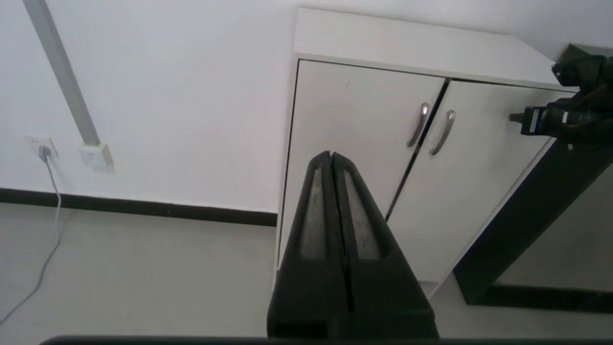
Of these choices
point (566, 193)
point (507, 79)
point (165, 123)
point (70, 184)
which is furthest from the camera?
point (70, 184)

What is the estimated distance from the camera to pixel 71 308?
1.009 metres

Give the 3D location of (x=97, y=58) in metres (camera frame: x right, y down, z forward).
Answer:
(-0.578, -0.325, 0.870)

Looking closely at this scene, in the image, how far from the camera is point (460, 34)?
0.754 m

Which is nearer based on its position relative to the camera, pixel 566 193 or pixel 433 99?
pixel 433 99

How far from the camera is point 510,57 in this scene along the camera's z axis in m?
0.665

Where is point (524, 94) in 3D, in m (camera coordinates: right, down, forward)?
(0.422, -0.156, 0.598)

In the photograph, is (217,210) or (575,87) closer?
(575,87)

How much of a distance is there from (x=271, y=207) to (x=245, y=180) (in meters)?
0.164

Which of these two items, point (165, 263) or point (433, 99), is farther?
point (165, 263)

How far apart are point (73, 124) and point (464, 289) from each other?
58.60 inches

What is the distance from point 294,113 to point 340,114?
3.53 inches

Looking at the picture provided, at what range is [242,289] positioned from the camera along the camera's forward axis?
111.1 centimetres

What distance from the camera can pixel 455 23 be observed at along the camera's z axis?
31.46 inches

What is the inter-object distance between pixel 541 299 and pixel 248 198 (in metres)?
1.211

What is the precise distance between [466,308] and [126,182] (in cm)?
136.2

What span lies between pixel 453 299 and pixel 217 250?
0.921m

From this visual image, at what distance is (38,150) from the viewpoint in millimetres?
1082

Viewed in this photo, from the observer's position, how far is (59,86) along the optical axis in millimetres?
900

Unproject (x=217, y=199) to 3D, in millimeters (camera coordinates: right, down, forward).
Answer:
(-338, 93, 1220)

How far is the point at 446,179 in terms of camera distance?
74.3cm

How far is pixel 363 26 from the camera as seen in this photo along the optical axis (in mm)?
704

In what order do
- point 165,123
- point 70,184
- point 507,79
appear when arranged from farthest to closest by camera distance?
point 70,184, point 165,123, point 507,79
